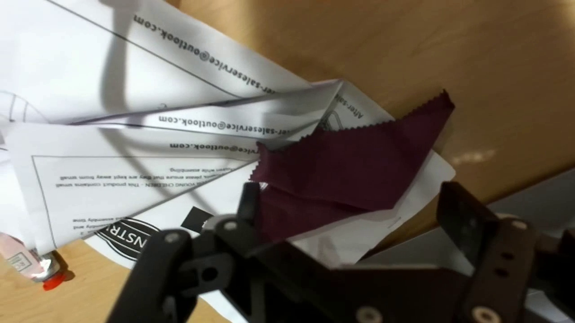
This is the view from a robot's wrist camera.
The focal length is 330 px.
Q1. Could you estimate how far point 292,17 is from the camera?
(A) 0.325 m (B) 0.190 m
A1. (B)

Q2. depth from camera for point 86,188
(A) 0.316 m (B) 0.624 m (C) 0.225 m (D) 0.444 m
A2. (C)

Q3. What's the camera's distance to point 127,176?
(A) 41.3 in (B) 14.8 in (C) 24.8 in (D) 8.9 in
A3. (D)

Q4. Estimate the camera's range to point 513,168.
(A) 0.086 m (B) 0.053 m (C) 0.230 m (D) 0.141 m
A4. (C)

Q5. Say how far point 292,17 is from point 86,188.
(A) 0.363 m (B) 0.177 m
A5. (B)

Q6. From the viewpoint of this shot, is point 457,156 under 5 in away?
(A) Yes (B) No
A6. (B)

